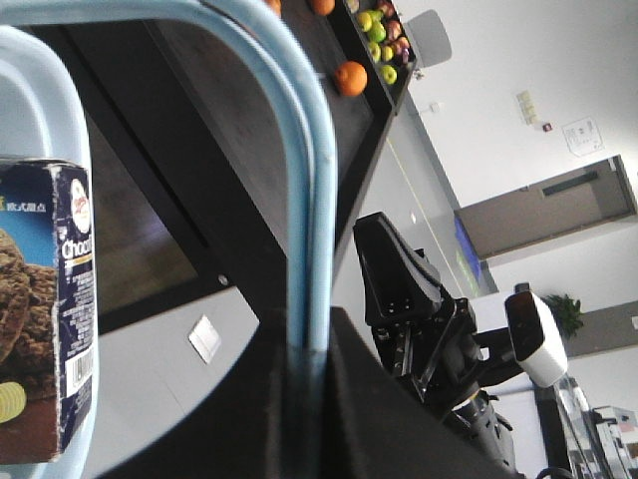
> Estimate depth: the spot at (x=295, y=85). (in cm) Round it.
Its depth is about 18 centimeters.
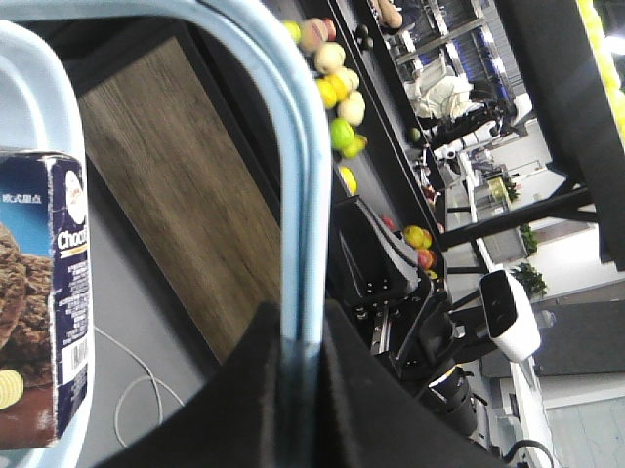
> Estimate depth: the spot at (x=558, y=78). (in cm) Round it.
Its depth is about 143 centimeters.
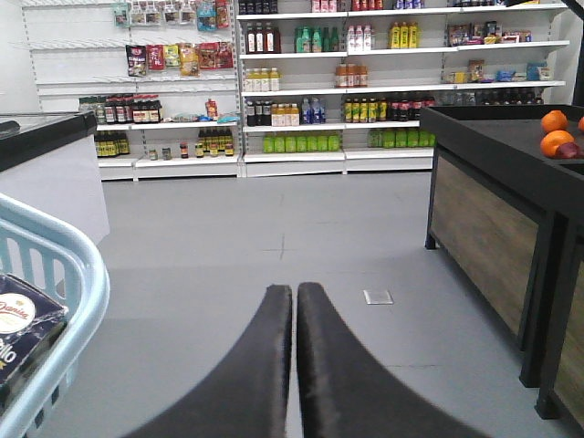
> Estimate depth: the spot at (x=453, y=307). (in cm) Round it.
Its depth is about 188 centimeters.
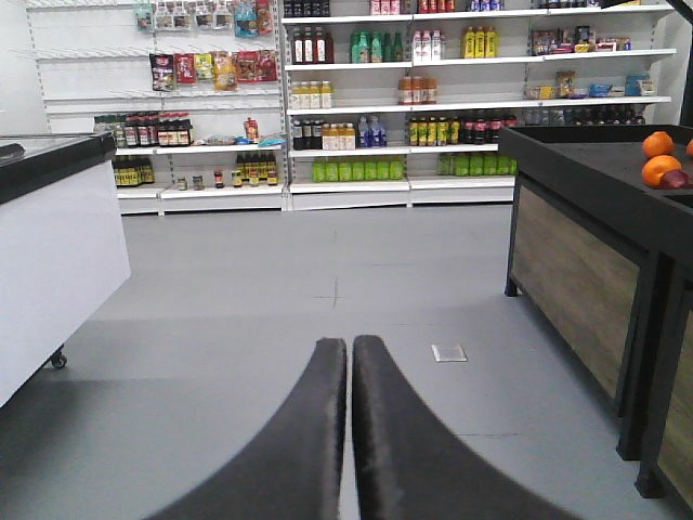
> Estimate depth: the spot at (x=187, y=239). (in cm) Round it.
Its depth is about 339 centimeters.
